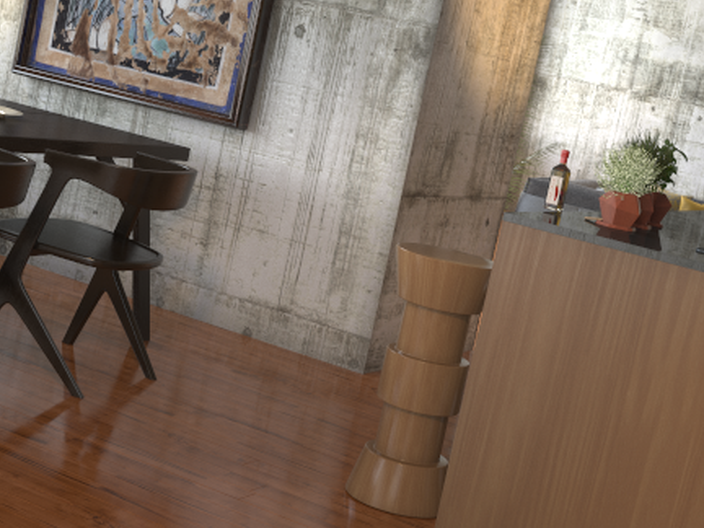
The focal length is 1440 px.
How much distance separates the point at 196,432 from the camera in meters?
5.93

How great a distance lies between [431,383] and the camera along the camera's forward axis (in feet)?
17.7

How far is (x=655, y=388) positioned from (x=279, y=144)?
155 inches

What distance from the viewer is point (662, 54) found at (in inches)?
713

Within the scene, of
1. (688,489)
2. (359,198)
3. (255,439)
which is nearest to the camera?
(688,489)

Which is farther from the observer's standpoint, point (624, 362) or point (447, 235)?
point (447, 235)

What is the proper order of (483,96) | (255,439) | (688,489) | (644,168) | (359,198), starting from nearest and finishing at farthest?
(688,489), (644,168), (255,439), (359,198), (483,96)

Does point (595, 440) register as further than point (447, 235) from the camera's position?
No

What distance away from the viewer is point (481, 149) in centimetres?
831

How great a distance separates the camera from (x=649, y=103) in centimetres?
1821

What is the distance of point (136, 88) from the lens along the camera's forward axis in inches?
322

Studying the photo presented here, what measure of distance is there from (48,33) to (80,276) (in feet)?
4.77

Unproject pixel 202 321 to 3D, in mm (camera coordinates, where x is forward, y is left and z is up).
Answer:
(8084, 834, -321)

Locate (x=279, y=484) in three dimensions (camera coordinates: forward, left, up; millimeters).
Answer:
(5486, 274, -827)

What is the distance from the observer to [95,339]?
7125 millimetres

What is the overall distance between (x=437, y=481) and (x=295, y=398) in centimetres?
147

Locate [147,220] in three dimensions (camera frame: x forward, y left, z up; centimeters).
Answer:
(722, 103, 22)

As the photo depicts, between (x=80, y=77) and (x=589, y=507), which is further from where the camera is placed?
(x=80, y=77)

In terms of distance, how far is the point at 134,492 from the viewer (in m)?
5.04

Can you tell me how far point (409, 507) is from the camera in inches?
214

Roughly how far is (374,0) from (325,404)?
2.18 meters

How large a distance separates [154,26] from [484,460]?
4.37m

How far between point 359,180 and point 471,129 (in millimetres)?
862
